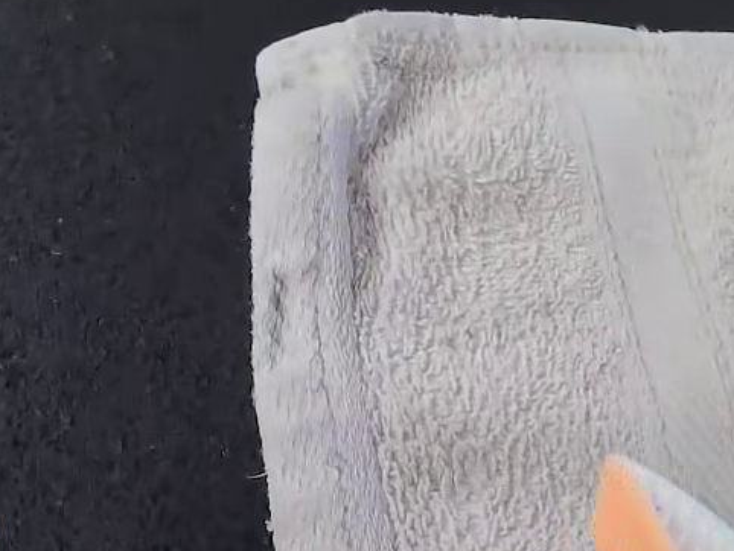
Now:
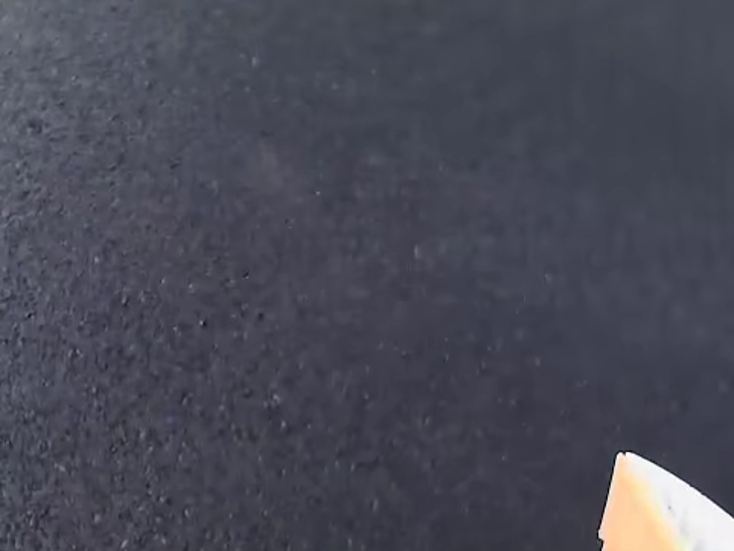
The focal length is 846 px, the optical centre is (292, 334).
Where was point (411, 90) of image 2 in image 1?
[54, 210]
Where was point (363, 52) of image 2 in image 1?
out of view
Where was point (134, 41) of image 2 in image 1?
out of view
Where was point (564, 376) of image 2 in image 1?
out of view
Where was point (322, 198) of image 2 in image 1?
out of view
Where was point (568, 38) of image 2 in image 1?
out of view
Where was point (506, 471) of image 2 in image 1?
out of view
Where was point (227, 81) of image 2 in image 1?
out of view
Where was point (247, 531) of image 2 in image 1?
out of view
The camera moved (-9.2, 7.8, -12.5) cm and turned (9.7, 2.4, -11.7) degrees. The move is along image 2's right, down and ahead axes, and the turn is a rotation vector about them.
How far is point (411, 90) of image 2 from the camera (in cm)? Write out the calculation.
Match in image 1: (54, 210)
Lens distortion: too large to triangulate
Depth by eye ≈ 28.3 cm
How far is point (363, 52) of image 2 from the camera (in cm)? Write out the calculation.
Match in image 1: out of view, so can't triangulate
Depth by eye ≈ 29.2 cm
